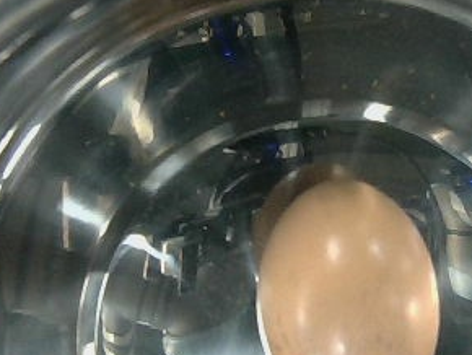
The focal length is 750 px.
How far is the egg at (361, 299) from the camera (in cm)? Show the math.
Real size: about 4.1 cm
Endpoints: (257, 299), (438, 299)
Size in pixels = 438 - 257 = 181 px
Depth = focal length * real size / size in pixels = 750 * 4.1 / 181 = 17.0 cm
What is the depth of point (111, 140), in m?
0.171
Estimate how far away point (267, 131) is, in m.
0.186
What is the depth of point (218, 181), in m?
0.187
